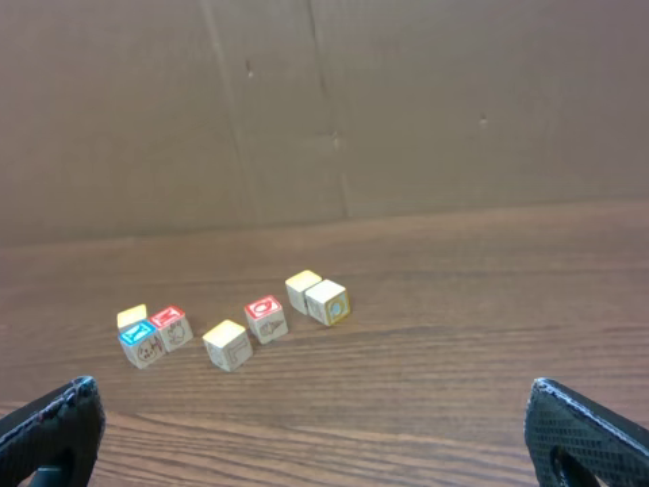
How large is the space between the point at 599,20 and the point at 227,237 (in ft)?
1.759

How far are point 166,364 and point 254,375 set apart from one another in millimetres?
99

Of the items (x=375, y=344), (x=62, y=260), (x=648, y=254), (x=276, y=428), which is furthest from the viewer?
(x=62, y=260)

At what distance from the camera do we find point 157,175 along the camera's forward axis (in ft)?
2.303

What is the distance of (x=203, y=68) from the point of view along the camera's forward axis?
0.601 metres

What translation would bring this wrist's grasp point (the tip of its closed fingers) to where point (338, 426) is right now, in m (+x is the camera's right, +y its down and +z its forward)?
(0.013, 0.098, 0.221)

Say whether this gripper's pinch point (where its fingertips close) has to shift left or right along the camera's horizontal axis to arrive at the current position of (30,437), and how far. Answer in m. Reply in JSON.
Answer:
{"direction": "left", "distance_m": 0.046}

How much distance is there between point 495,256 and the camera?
1.567 feet

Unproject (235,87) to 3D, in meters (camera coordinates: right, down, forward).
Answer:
(-0.123, -0.216, 0.601)

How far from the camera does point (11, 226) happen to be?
0.863 metres

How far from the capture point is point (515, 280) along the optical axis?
1.412 feet

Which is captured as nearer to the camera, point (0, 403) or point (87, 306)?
point (0, 403)

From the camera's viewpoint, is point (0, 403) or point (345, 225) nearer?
point (0, 403)

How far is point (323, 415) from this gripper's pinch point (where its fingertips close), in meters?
0.251

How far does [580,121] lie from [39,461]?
1.942 feet

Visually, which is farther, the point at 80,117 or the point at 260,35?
the point at 80,117

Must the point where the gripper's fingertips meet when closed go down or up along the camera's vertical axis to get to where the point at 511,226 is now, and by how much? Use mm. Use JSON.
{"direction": "up", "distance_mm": 55}

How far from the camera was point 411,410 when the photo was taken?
0.316 metres

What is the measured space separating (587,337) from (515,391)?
8.4 centimetres

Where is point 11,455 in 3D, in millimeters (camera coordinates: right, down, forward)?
(-49, 33, 67)

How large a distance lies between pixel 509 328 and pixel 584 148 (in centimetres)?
28.8

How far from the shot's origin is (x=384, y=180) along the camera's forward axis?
60.9 cm

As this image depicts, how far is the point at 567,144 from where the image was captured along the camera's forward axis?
53.2 centimetres

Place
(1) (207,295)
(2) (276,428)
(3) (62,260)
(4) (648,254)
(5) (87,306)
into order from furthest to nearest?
(3) (62,260)
(5) (87,306)
(1) (207,295)
(4) (648,254)
(2) (276,428)

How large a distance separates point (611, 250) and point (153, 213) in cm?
65.3

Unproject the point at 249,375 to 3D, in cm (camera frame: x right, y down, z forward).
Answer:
(-6.6, 11.6, 38.3)

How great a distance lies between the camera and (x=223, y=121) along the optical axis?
62.9 centimetres
